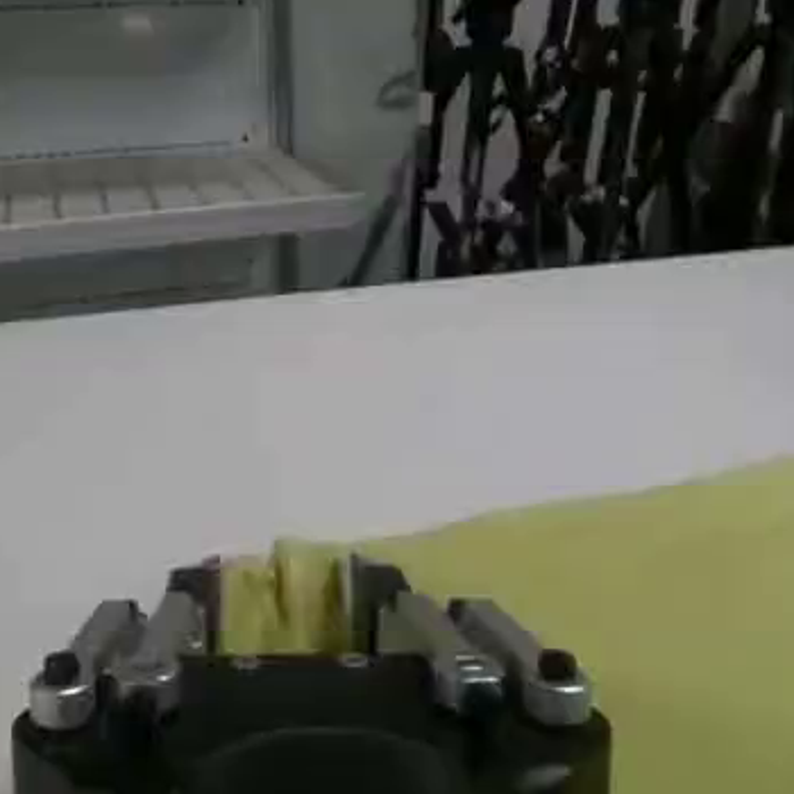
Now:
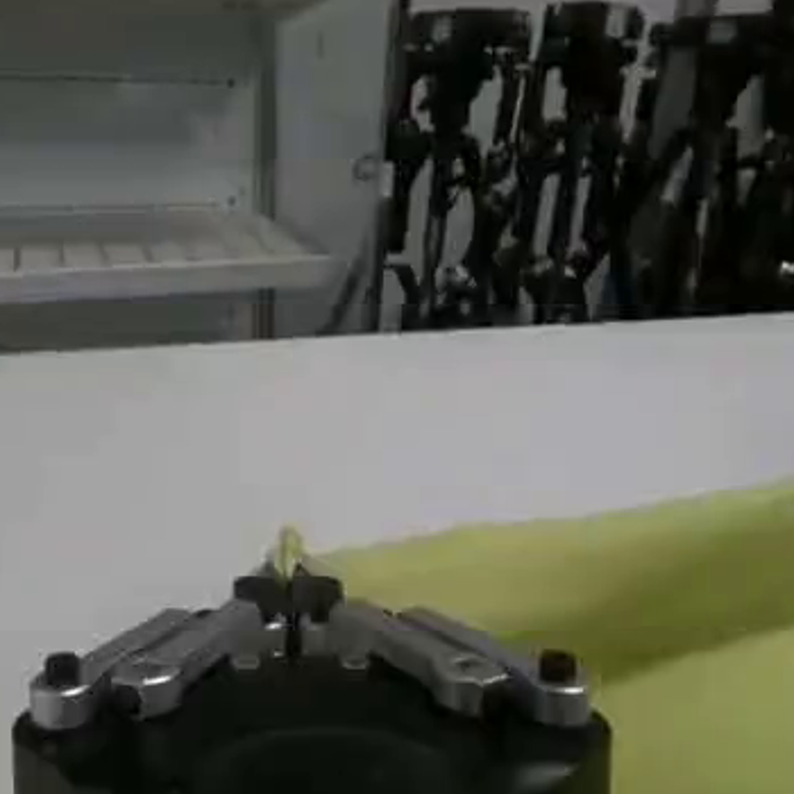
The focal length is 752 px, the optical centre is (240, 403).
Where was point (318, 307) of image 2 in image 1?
[346, 250]
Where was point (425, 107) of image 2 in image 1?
[460, 18]
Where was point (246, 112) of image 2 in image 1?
[257, 35]
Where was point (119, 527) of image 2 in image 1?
[110, 577]
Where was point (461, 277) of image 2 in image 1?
[505, 211]
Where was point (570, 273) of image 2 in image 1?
[624, 202]
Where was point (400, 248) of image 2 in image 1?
[435, 181]
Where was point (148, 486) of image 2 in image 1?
[151, 510]
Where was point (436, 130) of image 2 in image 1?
[473, 44]
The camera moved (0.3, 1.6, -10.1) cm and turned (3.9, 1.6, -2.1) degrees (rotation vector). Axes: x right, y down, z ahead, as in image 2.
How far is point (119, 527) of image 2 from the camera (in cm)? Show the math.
Match in image 1: (110, 577)
Lens distortion: small
Without the rotation = (110, 577) rotated by (-3.9, -1.6, 2.1) degrees = (78, 628)
Shift in y = 628 − 527 = 101 px
Pixels from centre = 628 − 403 = 225 px
Depth = (focal length × move down − pixels from centre × move ahead) ÷ shift = (752 × 1.6 − 225 × (-10.1)) ÷ 101 = (1203.2 − (-2272.5)) ÷ 101 = 3475.7 ÷ 101 = 34.4 cm
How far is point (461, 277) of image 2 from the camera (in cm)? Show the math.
Match in image 1: (505, 211)
Lens distortion: small
Without the rotation = (505, 211) rotated by (-3.9, -1.6, 2.1) degrees = (484, 275)
Shift in x = 484 − 461 = 23 px
Pixels from centre = 484 − 240 = 244 px
Depth = (focal length × move right − pixels from centre × move ahead) ÷ shift = (752 × 0.3 − 244 × (-10.1)) ÷ 23 = (225.6 − (-2464.4)) ÷ 23 = 2690 ÷ 23 = 117.0 cm
